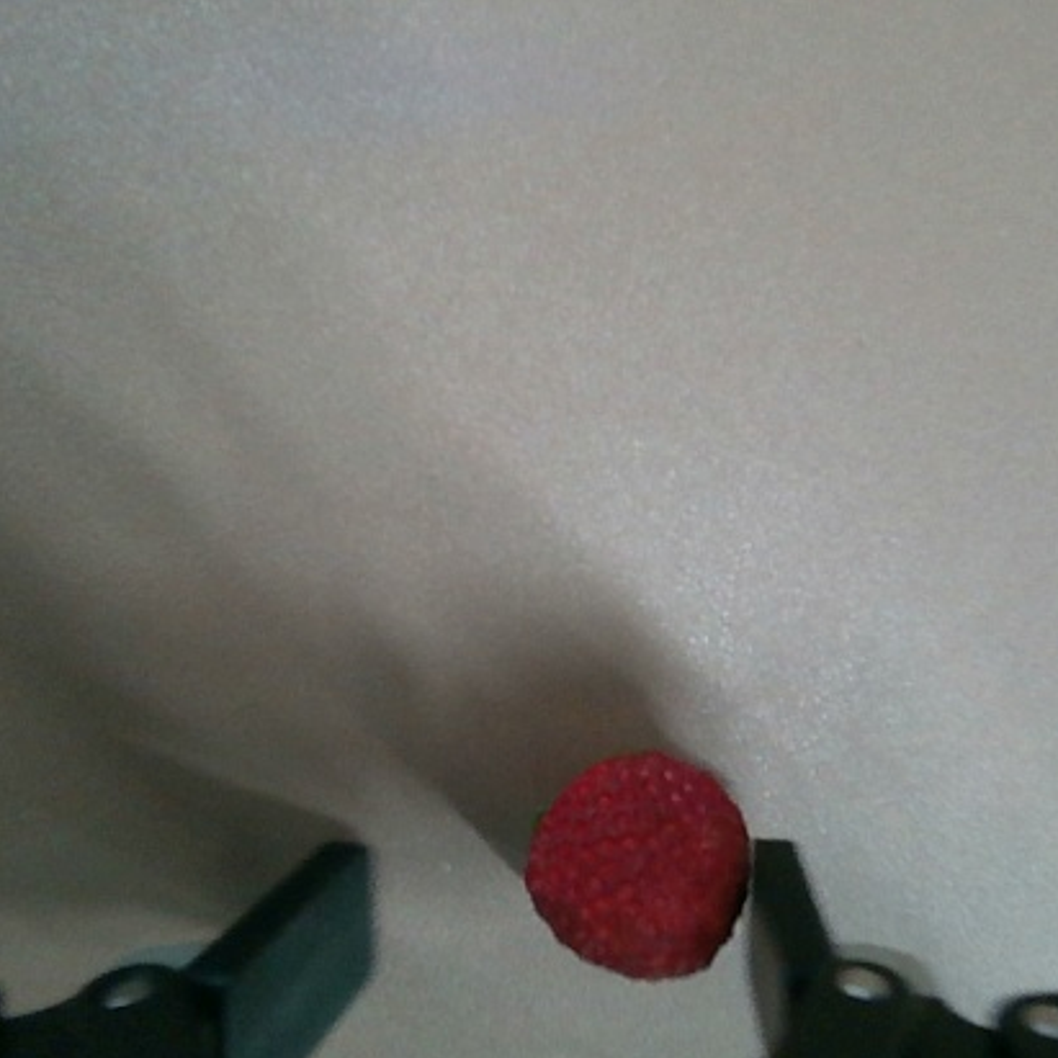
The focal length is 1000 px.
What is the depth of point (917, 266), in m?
0.14
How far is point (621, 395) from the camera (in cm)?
13.9
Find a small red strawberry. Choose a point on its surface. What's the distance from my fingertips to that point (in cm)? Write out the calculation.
Where the fingertips would meet: at (558, 921), depth: about 16.4 cm
Small red strawberry: at (639, 861), depth: about 13.4 cm
Forward = object depth - fingertip depth = 13.4 - 16.4 = -3.0 cm
Right of the fingertips: about 1.3 cm
Down from the fingertips: about -1.9 cm
Distance = sqrt(forward^2 + right^2 + down^2) = sqrt((-3.0)^2 + 1.3^2 + (-1.9)^2) = 3.8 cm
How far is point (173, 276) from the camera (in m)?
0.12
